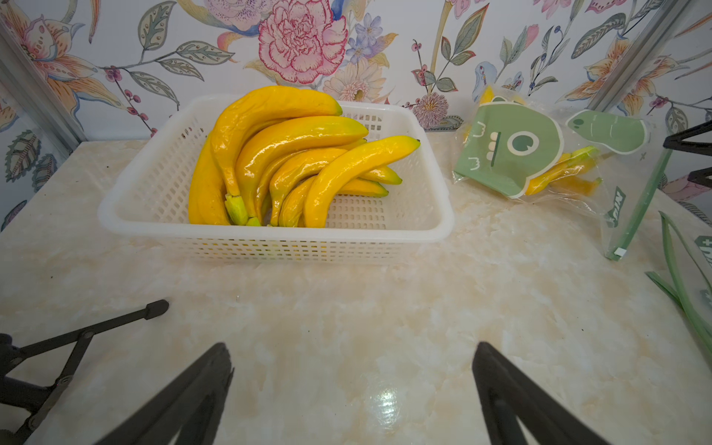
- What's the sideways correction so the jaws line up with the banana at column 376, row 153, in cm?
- right: 3.1 cm
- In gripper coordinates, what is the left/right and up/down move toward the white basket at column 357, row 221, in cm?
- right: 0.7 cm and down: 9.0 cm
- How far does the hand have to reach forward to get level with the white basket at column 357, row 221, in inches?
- ~10.8 in
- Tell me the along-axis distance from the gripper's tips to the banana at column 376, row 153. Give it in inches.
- ~9.9 in
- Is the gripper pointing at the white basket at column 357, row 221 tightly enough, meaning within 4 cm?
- nope
